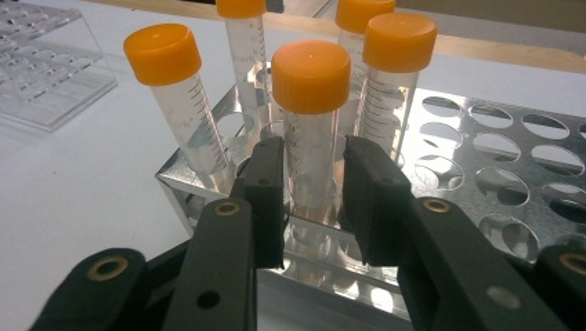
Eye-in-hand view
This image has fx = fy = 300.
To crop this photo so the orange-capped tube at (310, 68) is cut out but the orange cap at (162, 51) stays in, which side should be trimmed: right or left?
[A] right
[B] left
A
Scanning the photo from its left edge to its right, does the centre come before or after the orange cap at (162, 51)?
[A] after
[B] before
A
